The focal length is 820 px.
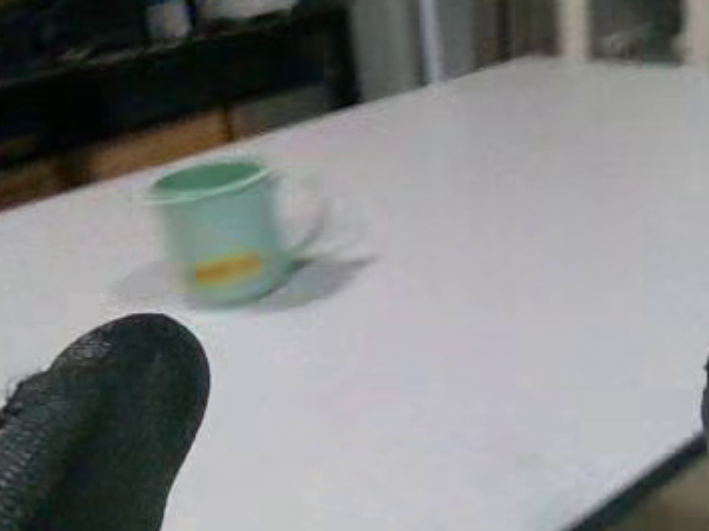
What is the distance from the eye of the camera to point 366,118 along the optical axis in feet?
3.093

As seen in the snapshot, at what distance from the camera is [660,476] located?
0.319 meters

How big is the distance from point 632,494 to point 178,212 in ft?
1.010

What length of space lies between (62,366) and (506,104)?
0.862 metres

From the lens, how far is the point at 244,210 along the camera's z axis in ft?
1.655

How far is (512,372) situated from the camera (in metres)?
0.403

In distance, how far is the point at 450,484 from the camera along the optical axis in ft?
1.096

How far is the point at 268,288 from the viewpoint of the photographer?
1.745ft

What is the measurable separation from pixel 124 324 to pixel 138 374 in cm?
1.1

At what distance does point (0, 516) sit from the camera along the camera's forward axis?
0.203ft

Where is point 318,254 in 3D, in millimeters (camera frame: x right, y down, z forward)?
(-25, -8, 582)

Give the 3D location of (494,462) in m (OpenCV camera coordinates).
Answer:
(0.060, 0.083, 0.341)

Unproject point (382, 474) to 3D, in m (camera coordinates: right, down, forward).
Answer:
(0.012, 0.090, 0.347)

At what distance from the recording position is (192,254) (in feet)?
1.665

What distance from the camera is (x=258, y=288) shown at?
525mm
